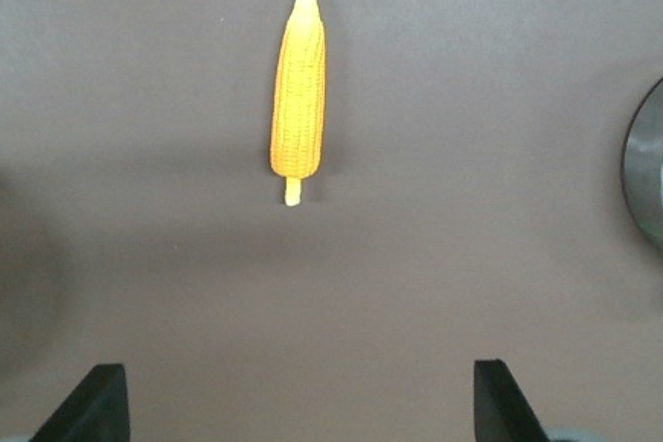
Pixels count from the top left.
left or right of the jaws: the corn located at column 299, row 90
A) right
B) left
B) left
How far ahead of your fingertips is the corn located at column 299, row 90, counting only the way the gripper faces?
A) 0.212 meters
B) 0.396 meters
B) 0.396 meters
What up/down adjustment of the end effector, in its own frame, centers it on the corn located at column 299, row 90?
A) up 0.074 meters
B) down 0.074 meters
A) up 0.074 meters
